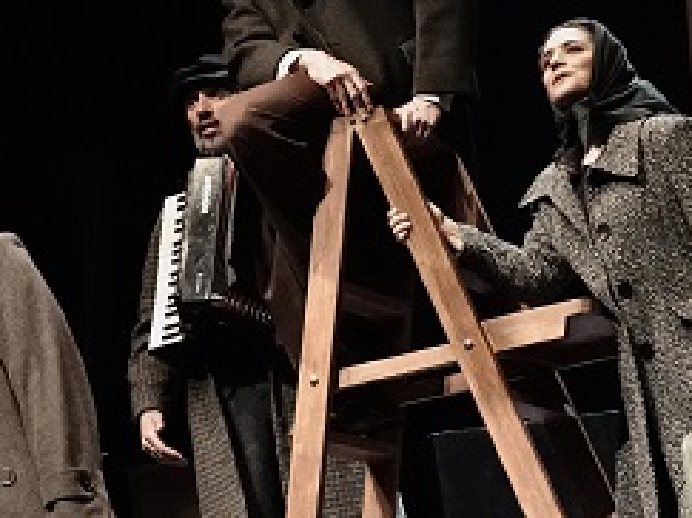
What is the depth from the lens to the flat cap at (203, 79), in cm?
668.2
